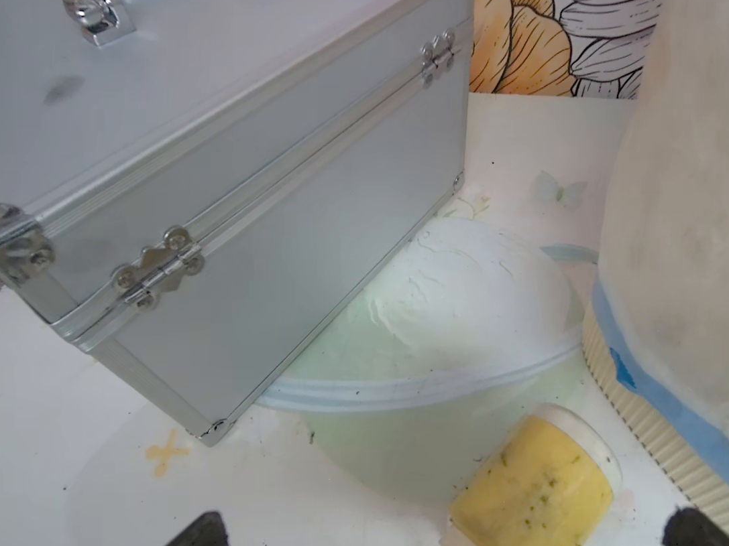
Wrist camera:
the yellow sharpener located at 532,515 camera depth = 15.2 cm.
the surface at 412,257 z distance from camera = 33.7 cm.
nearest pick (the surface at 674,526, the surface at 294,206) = The surface at 674,526.
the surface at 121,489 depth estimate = 27.4 cm.
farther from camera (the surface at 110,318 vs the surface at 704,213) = The surface at 110,318.
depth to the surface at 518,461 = 16.6 cm.
